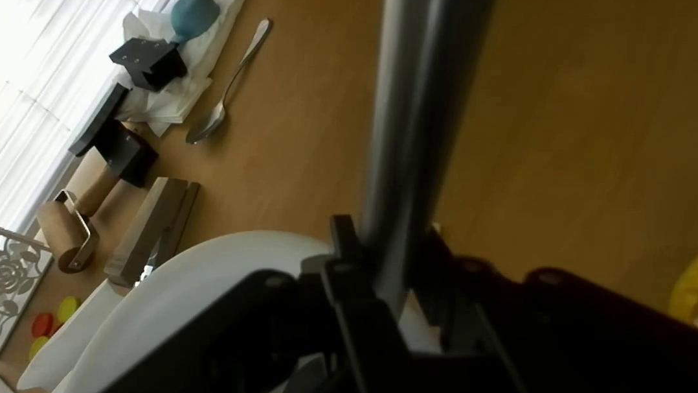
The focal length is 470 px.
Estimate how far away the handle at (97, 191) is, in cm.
65.1
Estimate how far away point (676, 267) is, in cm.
29.3
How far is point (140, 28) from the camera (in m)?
0.702
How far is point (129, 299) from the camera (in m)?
0.309
